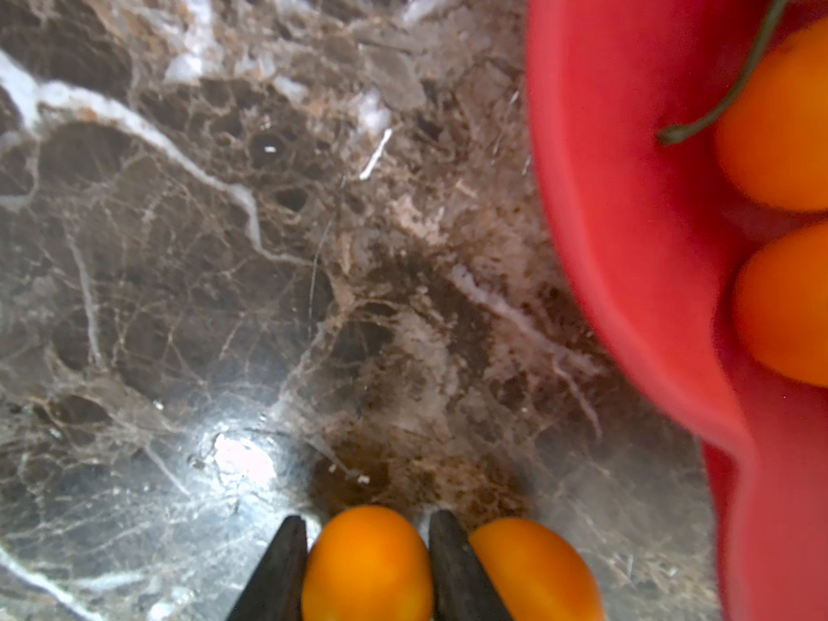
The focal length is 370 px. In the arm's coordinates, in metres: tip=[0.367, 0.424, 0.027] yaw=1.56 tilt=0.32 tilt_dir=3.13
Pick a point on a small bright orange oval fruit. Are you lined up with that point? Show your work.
Small bright orange oval fruit: pixel (366, 578)
Where the gripper would land: (370, 535)
Offset right in the image: about 0.000 m
Offset up in the image: about 0.003 m
Image right, in the arm's axes = (cos(yaw), sin(yaw)) = (cos(1.56), sin(1.56)) = (0.011, 1.000)
Image up, in the arm's axes = (-sin(yaw), cos(yaw)) = (-1.000, 0.011)
Move = offset right * image right + offset up * image up = 0.000 * (0.011, 1.000) + 0.003 * (-1.000, 0.011) = (-0.003, 0.000) m
Goal = tip + move = (0.367, 0.424) + (-0.003, 0.000) = (0.364, 0.424) m
Distance to move = sqrt((-0.003)^2 + 0.000^2) = 0.003 m
Lined up (within 0.02 m)? 0.003 < 0.02, so yes
